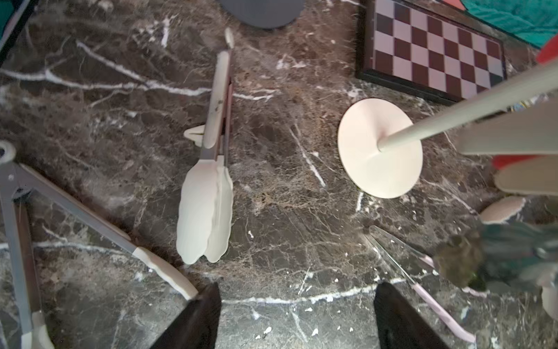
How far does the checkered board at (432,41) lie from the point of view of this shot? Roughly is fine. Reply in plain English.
I'd say 14 inches.
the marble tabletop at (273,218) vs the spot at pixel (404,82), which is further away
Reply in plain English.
The spot at pixel (404,82) is more distant.
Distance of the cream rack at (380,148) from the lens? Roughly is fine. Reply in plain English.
Depth: 13 inches.
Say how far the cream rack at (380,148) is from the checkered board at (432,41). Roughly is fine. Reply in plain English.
Somewhere around 8 inches.
